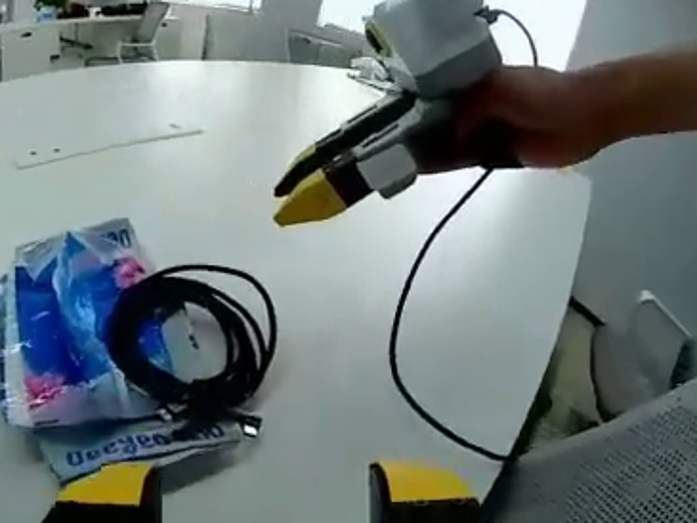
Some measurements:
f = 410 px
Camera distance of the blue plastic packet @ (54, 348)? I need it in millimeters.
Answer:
Approximately 184mm
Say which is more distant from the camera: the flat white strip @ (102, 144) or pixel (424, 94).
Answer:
The flat white strip @ (102, 144)
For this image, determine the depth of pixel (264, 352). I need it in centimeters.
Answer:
Approximately 26.0cm
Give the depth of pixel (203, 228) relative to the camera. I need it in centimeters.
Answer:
Approximately 36.8cm
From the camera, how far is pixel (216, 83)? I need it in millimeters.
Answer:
Approximately 874mm
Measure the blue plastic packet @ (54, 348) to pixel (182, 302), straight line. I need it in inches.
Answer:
Approximately 3.9in
